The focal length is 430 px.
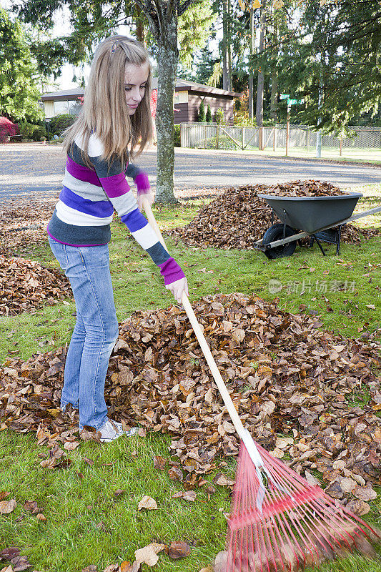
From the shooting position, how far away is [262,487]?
2.05 metres

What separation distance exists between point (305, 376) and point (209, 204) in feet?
19.0

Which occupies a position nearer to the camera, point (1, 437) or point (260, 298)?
point (1, 437)

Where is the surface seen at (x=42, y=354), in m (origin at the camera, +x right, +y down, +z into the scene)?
(-1.20, 0.56, 3.46)

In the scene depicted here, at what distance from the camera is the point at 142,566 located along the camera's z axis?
193 cm

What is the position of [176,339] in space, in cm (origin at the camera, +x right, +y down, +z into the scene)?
(-11, 43, 340)

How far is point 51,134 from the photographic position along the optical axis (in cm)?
3544

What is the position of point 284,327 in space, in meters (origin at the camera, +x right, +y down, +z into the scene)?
(0.82, 0.36, 3.68)

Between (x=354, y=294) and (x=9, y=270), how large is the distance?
4077mm

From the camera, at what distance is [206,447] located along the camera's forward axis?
2.57 meters

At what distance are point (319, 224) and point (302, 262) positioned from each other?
57 cm

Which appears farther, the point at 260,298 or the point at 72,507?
the point at 260,298

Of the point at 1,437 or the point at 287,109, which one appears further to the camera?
the point at 287,109

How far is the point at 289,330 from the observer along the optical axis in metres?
3.65

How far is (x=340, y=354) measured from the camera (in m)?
3.34

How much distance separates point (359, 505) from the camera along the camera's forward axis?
83.4 inches

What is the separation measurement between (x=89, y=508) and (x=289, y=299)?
10.2 feet

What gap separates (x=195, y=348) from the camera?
330cm

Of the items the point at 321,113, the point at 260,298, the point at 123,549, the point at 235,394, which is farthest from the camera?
the point at 321,113

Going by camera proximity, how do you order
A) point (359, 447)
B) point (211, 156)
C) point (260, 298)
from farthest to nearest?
point (211, 156)
point (260, 298)
point (359, 447)

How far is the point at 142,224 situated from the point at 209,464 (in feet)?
4.63

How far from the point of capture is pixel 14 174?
16.7m

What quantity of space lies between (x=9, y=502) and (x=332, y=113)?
953cm
